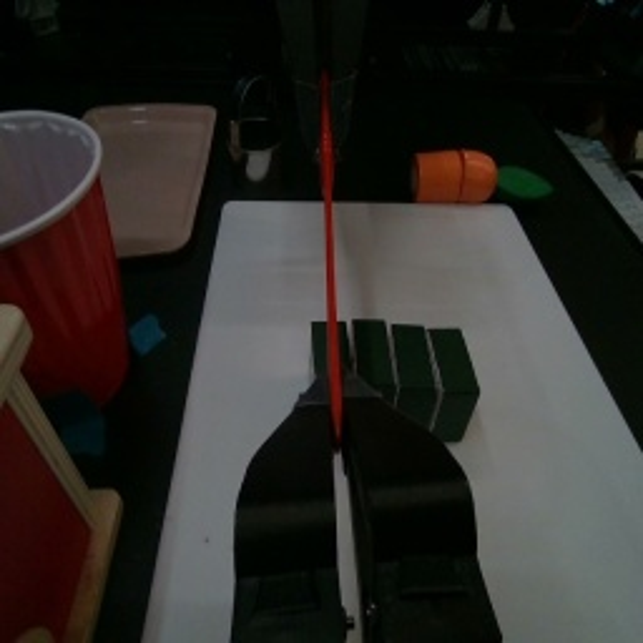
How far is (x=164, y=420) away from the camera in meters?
0.22

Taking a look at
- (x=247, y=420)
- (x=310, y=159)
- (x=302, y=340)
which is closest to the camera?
(x=247, y=420)

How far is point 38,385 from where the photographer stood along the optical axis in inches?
7.26

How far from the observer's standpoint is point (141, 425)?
21.5cm

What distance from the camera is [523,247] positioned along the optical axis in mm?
312

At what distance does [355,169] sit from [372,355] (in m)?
0.22

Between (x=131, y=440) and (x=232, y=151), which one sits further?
(x=232, y=151)

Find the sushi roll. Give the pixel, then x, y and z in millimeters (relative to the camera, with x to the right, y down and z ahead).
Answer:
[403,378], at (39, 20, 189)

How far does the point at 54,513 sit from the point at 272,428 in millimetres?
101

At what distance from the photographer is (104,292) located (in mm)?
195

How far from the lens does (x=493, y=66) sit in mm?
529

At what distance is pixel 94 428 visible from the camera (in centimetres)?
21.2

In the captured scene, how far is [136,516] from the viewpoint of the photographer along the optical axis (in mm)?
185

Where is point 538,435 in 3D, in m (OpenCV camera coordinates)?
(0.121, 0.048, 0.216)

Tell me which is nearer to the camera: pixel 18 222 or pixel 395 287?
pixel 18 222

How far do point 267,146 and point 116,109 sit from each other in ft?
0.64

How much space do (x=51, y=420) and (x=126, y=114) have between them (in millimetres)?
300

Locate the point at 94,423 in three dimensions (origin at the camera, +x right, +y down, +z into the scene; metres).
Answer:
(-0.128, 0.042, 0.214)
